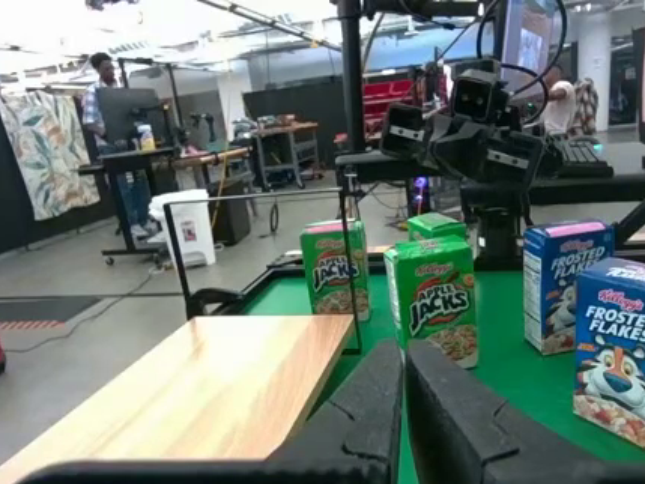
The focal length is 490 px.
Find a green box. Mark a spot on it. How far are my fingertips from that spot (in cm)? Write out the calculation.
Where the fingertips would meet: pixel (402, 360), depth ≈ 11.0 cm
Green box: pixel (429, 263), depth ≈ 43.3 cm
Ahead = object depth − fingertip depth = 43.3 − 11.0 = 32.3 cm
Right of the fingertips ≈ 5.3 cm
Down from the fingertips ≈ -2.9 cm
Distance = √(ahead² + right² + down²) = √(32.3² + 5.3² + (-2.9)²) = 32.9 cm
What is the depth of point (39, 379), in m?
2.430
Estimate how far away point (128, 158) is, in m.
3.963
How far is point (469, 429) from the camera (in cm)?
6.5
